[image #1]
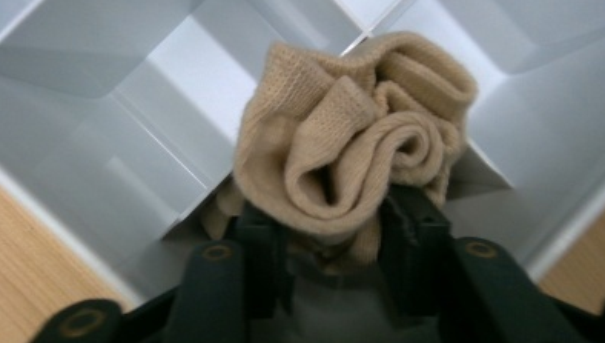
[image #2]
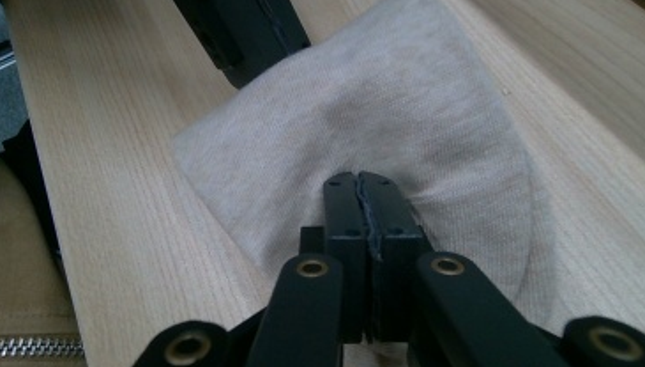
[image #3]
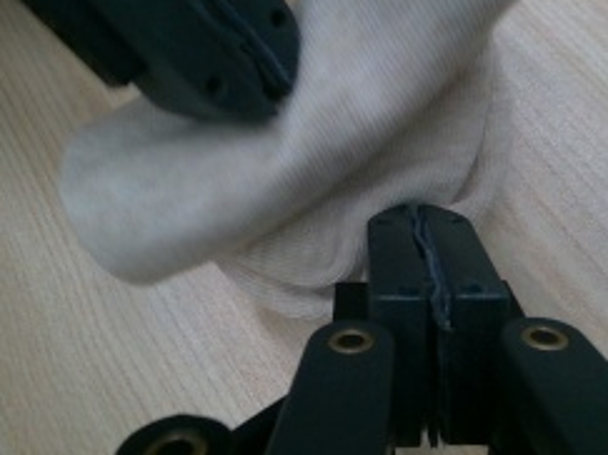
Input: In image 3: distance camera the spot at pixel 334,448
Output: approximately 50mm
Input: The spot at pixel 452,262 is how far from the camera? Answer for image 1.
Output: approximately 66mm
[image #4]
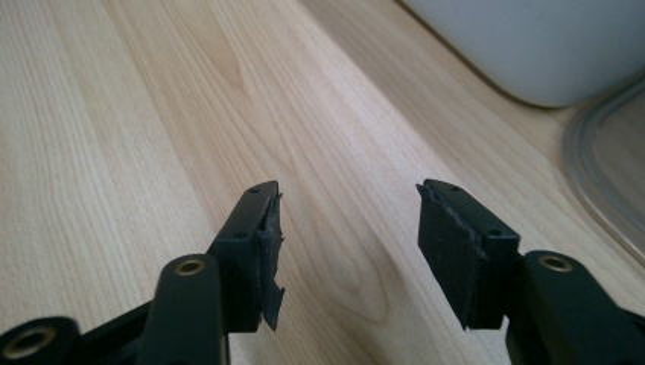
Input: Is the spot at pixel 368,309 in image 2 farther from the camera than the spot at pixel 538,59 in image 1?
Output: no
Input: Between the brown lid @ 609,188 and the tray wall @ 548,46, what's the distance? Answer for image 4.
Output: approximately 64mm
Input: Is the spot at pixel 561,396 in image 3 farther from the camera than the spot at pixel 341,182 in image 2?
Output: no
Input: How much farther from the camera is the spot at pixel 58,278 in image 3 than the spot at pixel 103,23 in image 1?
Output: 36mm
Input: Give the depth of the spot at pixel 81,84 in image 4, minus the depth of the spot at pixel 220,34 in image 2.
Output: 52mm
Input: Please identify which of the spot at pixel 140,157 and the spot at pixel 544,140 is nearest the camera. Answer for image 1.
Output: the spot at pixel 544,140
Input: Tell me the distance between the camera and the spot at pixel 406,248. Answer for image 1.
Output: approximately 72mm
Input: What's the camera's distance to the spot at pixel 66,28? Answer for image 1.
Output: approximately 93mm
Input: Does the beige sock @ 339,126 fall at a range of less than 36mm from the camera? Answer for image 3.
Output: no
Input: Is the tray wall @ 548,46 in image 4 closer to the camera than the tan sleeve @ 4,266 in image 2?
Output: yes
